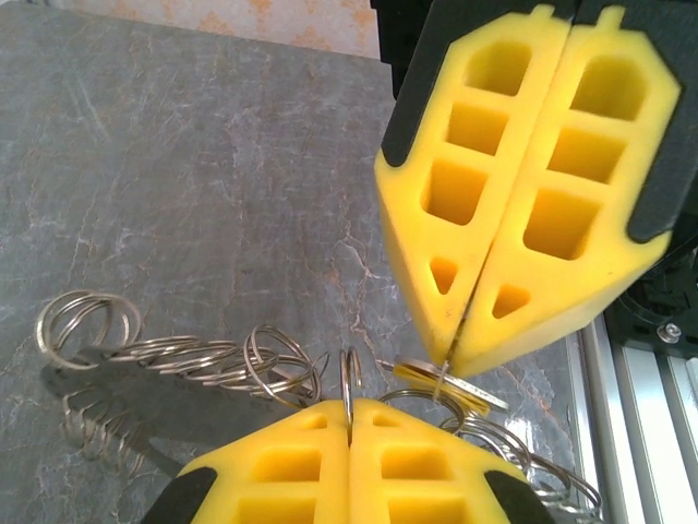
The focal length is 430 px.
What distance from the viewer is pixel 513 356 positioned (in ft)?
0.263

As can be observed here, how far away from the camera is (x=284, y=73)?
50.0 cm

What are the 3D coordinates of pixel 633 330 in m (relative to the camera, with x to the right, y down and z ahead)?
(0.199, 0.046, 0.292)

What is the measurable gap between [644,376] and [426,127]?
0.961 ft

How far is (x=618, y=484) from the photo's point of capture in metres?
0.242

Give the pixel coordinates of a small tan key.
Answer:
(469, 394)

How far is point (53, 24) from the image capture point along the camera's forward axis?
54.7 cm

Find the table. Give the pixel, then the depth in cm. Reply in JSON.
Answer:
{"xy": [218, 164], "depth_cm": 39.2}

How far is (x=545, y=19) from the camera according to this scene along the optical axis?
76mm

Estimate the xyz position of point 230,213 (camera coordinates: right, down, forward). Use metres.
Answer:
(-0.093, -0.041, 0.354)

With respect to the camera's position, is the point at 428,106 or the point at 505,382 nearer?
the point at 428,106

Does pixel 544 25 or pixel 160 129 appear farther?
pixel 160 129

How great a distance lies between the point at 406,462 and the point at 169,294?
0.265 m

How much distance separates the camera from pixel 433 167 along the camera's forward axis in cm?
7.9

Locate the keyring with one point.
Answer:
(196, 360)

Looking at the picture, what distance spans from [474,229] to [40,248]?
351 mm

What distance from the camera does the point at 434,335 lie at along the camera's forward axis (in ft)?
0.245

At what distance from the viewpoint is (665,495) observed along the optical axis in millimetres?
239

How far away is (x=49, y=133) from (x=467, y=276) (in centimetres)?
46.8

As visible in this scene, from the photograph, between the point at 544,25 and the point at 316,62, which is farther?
the point at 316,62
